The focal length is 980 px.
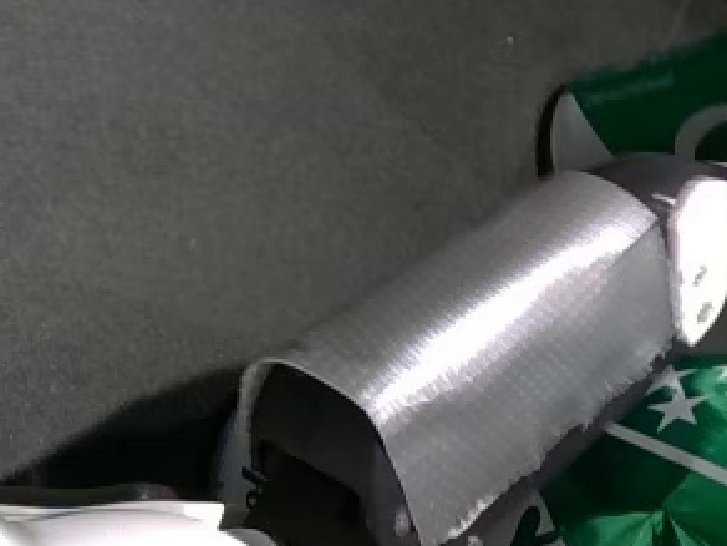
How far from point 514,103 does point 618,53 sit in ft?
0.180

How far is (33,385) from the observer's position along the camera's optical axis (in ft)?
0.540

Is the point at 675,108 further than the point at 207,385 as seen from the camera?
Yes

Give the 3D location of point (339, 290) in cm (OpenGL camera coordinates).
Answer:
(-0.4, -0.4, -20.8)

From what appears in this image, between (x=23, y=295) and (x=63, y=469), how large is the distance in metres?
0.028

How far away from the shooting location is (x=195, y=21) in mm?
194

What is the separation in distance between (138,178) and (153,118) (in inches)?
0.45

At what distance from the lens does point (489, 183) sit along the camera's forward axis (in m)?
0.243

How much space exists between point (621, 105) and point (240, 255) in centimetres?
10.6

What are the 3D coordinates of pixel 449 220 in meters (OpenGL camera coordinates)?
(0.020, 0.012, -0.232)

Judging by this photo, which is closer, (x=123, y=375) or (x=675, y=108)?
(x=123, y=375)

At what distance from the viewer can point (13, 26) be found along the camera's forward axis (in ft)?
0.562

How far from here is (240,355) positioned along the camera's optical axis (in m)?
0.190

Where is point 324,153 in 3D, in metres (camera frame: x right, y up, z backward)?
(-0.007, 0.024, -0.210)

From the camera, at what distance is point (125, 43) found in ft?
0.603

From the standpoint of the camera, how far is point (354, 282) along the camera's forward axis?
0.691ft

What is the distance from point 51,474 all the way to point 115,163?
54 mm

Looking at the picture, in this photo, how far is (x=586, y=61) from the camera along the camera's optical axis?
0.277 m

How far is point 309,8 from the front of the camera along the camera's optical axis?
212 mm
